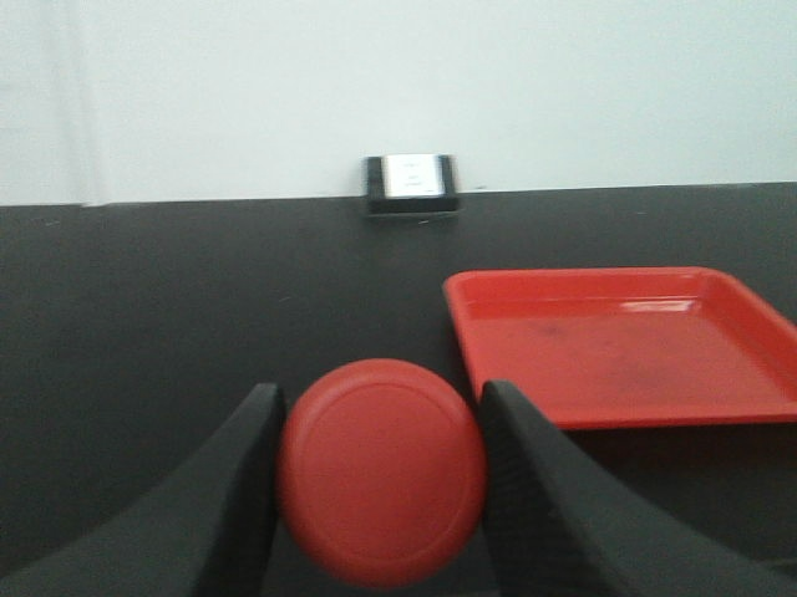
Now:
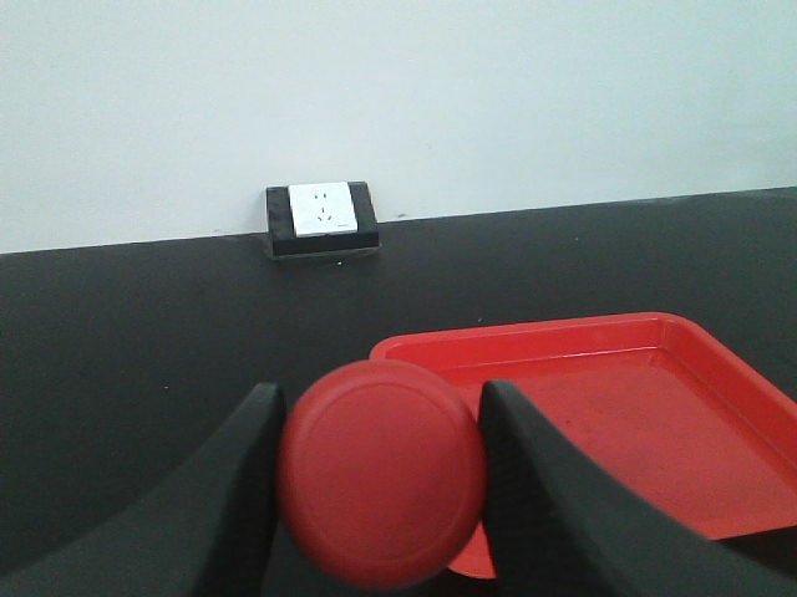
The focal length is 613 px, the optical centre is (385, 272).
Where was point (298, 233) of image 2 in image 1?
[389, 195]
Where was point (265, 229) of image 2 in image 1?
[362, 193]
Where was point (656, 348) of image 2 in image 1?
[694, 297]
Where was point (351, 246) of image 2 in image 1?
[435, 209]
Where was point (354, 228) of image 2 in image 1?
[439, 193]
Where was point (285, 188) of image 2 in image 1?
[381, 158]
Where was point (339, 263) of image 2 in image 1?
[423, 222]
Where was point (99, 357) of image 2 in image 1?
[234, 276]
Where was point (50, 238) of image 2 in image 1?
[190, 191]
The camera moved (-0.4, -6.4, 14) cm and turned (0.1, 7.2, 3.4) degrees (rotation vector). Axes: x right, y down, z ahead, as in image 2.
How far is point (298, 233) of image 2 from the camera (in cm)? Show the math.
Same point in image 1: (389, 195)
Lens distortion: small
Corrected for the turn = (389, 195) rotated by (-0.1, -7.2, -3.4) degrees = (307, 198)
Disparity in y = 198 - 233 = -35 px
Pixels from centre = 198 - 272 = -74 px
Depth = (focal length × move down - pixels from centre × move ahead) / disparity = (613 × (-6.4) - (-74) × 14) / (-35) = (-3923.2 - (-1036)) / (-35) = -2887.2 / (-35) = 82.5 cm
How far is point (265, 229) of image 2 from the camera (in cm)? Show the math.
Same point in image 1: (362, 193)
Lens distortion: small
Corrected for the turn = (362, 193) rotated by (-0.1, -7.2, -3.4) degrees = (279, 197)
Disparity in y = 197 - 229 = -32 px
Pixels from centre = 197 - 272 = -75 px
Depth = (focal length × move down - pixels from centre × move ahead) / disparity = (613 × (-6.4) - (-75) × 14) / (-32) = (-3923.2 - (-1050)) / (-32) = -2873.2 / (-32) = 89.8 cm
